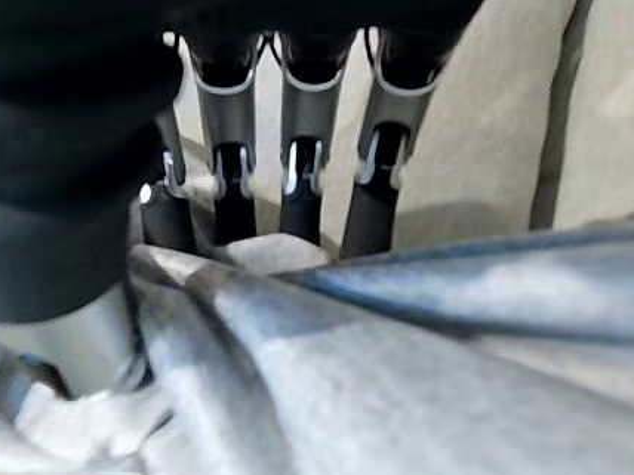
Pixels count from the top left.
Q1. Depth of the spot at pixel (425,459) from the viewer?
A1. 3.4 inches

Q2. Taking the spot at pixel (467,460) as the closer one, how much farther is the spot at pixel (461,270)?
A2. 1.1 inches

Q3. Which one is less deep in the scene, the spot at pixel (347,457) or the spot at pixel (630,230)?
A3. the spot at pixel (347,457)

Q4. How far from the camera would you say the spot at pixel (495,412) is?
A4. 3.5 inches

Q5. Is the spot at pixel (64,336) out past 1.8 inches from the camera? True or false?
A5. true

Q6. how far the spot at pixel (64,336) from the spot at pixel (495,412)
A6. 3.1 inches

